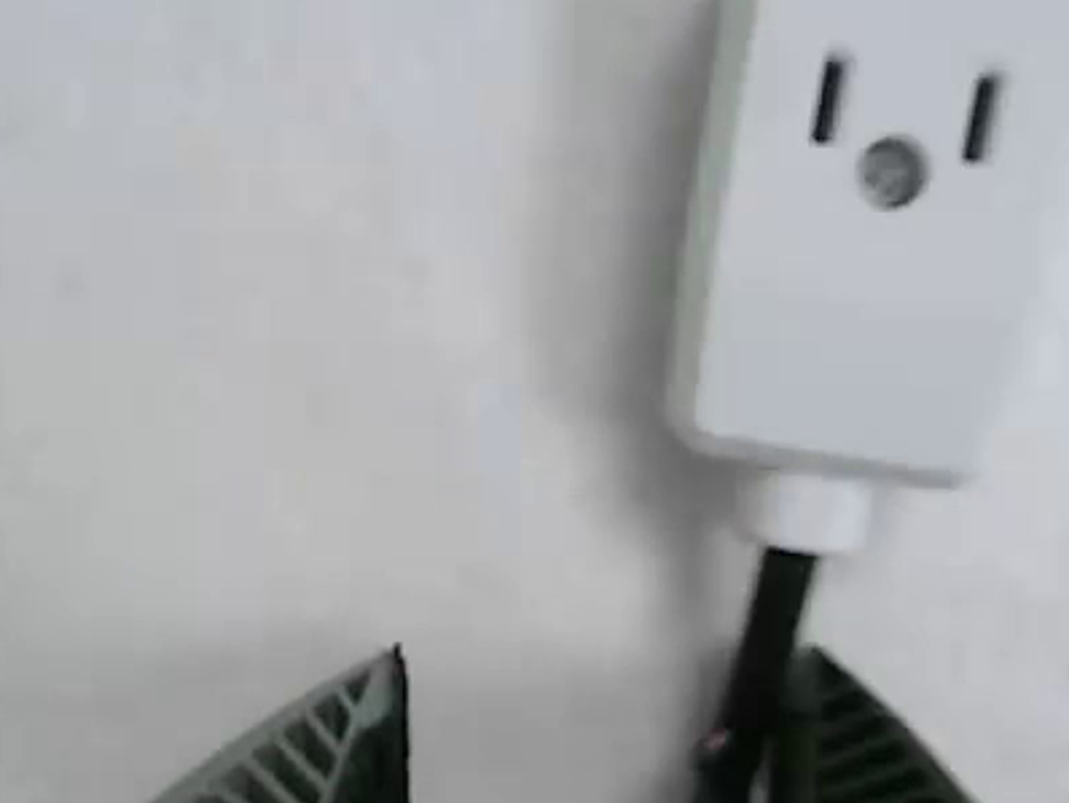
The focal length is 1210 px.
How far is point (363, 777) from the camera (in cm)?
11.0
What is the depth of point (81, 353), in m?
0.14
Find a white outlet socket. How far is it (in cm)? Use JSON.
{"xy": [895, 175], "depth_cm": 11.6}
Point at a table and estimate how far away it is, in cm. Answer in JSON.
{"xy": [25, 232], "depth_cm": 14.1}
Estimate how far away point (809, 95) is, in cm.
11.3
